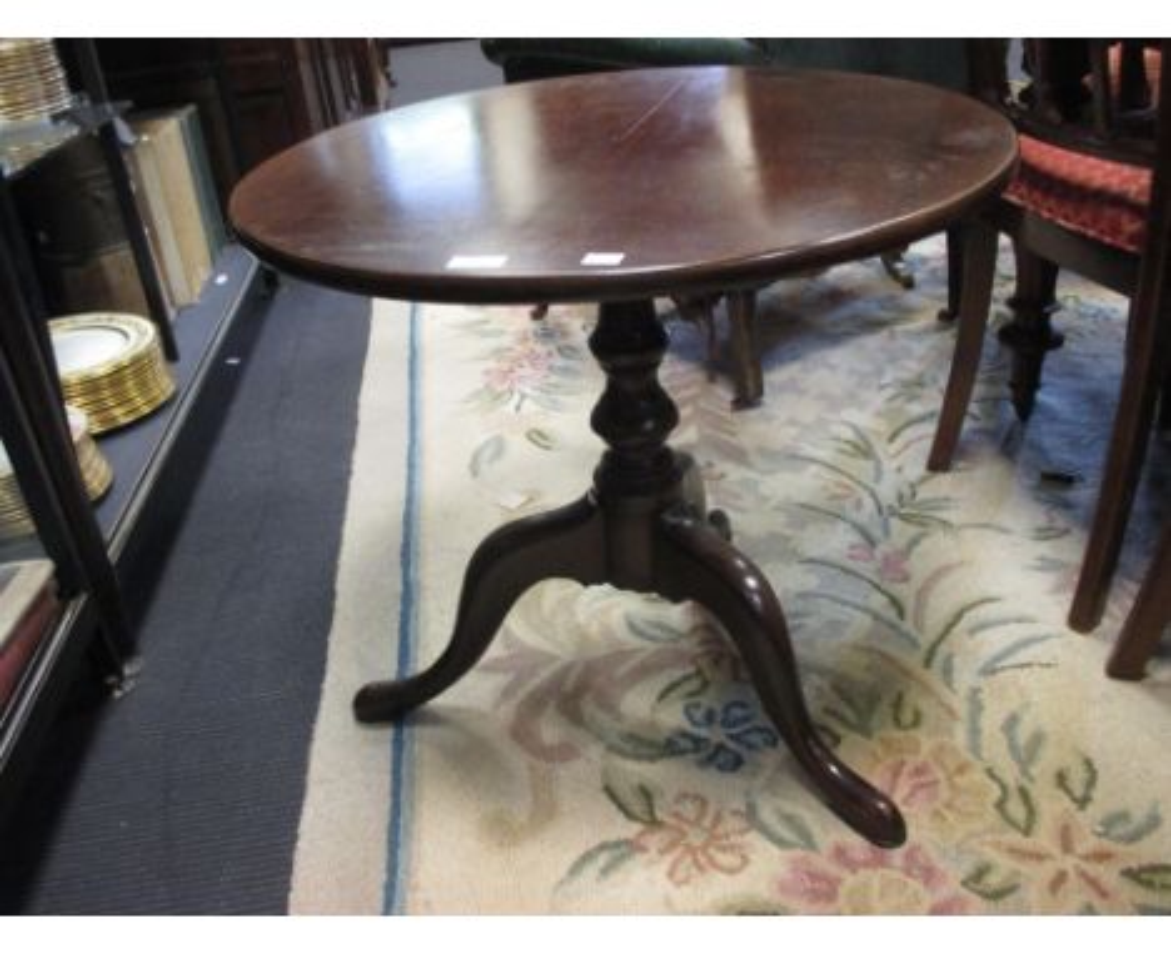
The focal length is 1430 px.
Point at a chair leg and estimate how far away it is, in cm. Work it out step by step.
Position in the image: (967, 339)
Endpoints: (944, 469), (987, 223)
Span in the image = √((987 − 944)² + (469 − 223)²) = 250 px
Physical span ≈ 31.1 cm
Depth = focal length × physical span / span in the image = 1430 × 31.1 / 250 = 177.9 cm
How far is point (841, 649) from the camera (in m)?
1.599
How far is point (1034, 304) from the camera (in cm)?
187.0
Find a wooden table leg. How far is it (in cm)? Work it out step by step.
Position in the image: (641, 556)
Endpoints: (591, 336), (892, 842)
Span in the image = √((892 − 591)² + (842 − 336)²) = 589 px
Physical span ≈ 59.0 cm
Depth = focal length × physical span / span in the image = 1430 × 59.0 / 589 = 143.2 cm
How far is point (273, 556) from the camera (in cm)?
187.3
